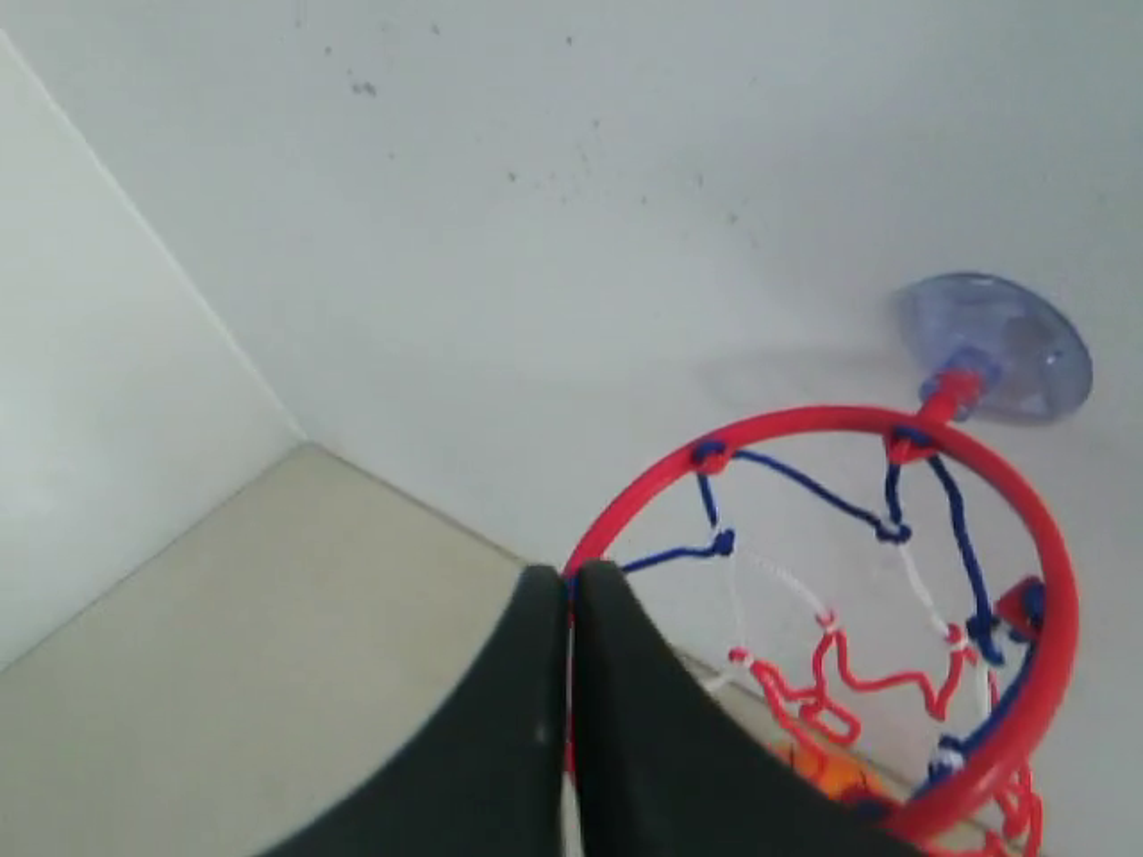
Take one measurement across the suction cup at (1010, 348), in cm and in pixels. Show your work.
Actual size ≈ 3.8 cm
Edges: (906, 348), (1086, 348)
Size in pixels = 1086 − 906 = 180 px
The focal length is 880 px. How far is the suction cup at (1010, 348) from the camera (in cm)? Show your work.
Distance = focal length × actual size ÷ size in pixels = 880 × 3.8 ÷ 180 = 18.6 cm
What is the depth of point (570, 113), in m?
0.24
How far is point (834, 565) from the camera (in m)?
0.29
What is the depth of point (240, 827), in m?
0.49
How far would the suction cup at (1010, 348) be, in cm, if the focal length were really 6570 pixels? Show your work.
Distance = focal length × actual size ÷ size in pixels = 6570 × 3.8 ÷ 180 = 138.7 cm
